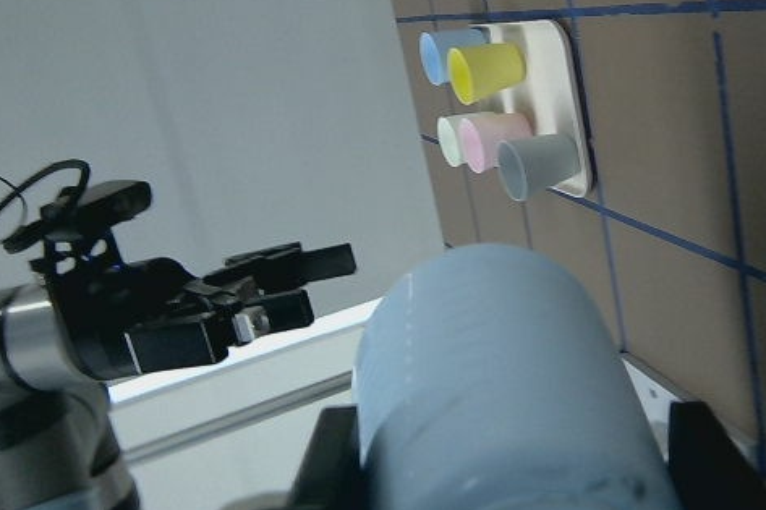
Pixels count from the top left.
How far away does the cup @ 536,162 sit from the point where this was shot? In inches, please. 35.3
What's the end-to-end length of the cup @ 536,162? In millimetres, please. 102
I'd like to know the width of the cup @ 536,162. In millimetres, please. 61
